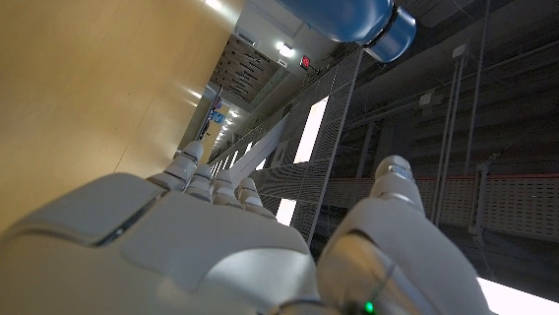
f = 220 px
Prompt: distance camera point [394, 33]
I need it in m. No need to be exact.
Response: Roughly 0.20 m.

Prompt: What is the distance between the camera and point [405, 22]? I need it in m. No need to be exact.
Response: Roughly 0.20 m.

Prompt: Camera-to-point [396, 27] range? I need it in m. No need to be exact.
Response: Roughly 0.20 m.

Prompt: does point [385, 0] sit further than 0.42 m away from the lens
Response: No.

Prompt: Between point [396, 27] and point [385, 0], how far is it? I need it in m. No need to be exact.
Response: Roughly 0.03 m.

